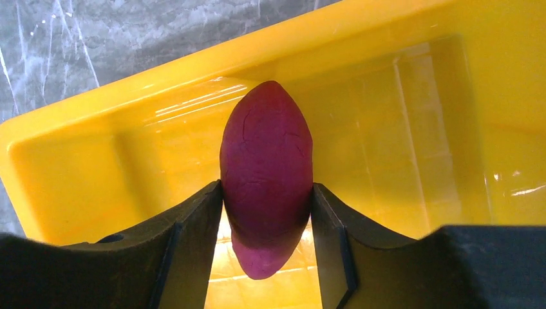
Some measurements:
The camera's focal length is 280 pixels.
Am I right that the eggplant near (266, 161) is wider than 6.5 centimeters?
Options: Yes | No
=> No
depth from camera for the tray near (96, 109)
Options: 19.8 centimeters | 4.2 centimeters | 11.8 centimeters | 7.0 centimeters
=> 11.8 centimeters
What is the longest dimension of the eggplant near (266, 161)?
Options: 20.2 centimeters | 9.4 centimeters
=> 9.4 centimeters
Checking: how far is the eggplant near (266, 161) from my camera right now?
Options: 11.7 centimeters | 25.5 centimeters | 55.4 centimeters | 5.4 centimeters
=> 11.7 centimeters
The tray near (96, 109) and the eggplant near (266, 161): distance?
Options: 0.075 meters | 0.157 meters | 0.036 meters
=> 0.075 meters
